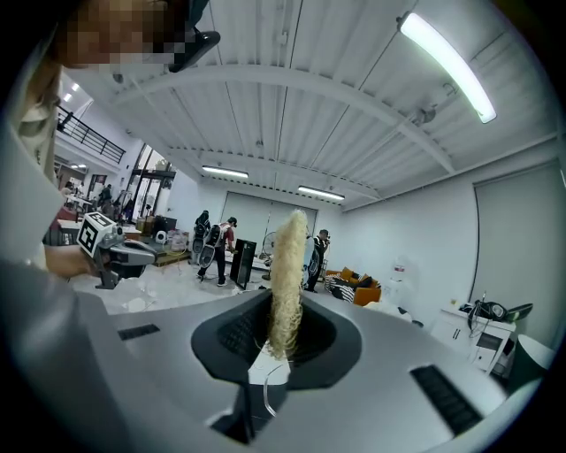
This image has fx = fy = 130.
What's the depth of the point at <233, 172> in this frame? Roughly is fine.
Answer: 308 cm.
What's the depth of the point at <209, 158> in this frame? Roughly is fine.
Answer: 284 cm.
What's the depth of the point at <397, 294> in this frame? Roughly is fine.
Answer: 189 cm.
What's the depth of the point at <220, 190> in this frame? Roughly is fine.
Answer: 478 cm.
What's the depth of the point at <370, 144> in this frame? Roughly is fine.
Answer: 172 cm.
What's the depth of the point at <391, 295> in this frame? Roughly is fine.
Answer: 194 cm.
